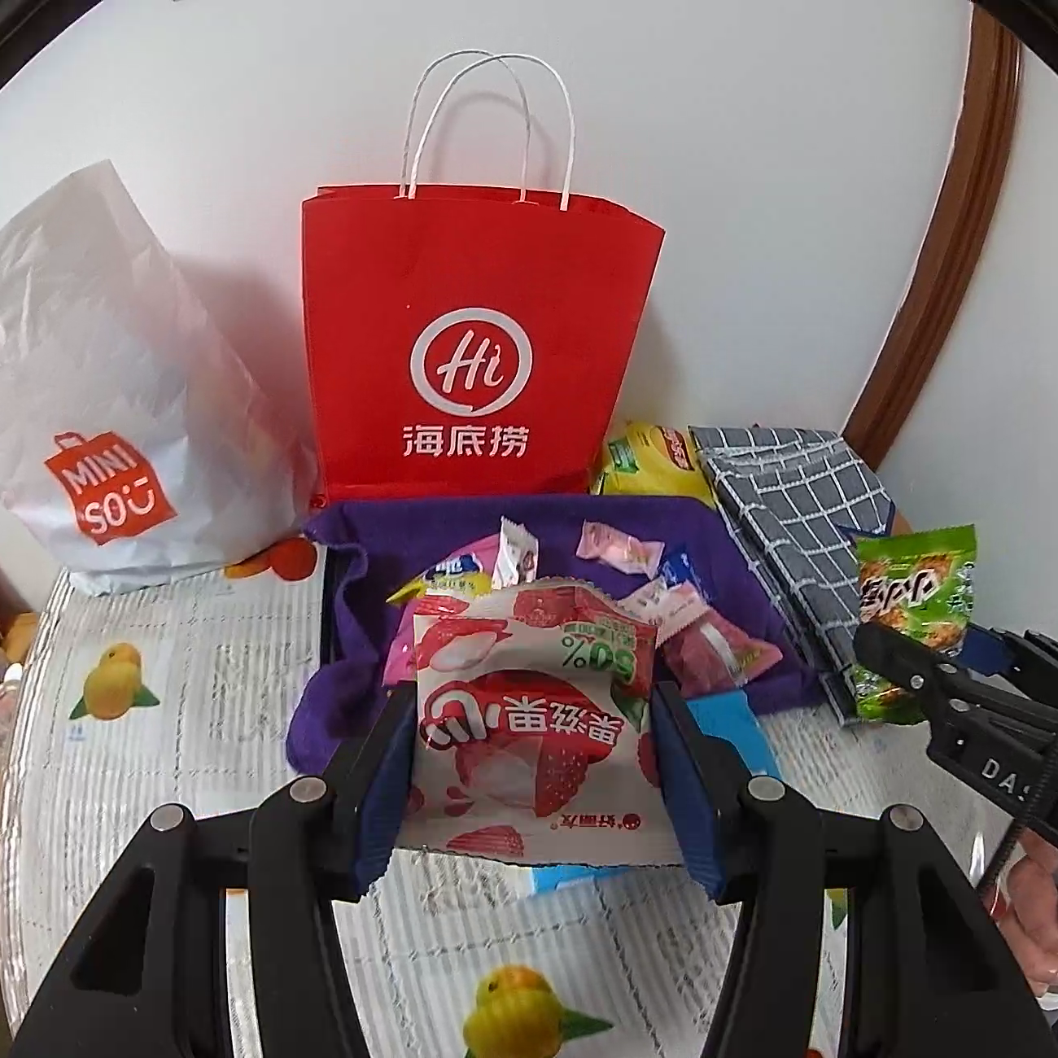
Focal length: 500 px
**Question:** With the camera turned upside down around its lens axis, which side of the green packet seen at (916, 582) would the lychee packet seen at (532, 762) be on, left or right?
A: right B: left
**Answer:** A

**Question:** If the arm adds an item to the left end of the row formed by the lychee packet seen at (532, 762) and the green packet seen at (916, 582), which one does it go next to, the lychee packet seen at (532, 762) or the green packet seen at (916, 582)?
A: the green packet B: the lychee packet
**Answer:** B

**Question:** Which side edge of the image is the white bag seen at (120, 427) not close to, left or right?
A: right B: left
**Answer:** A

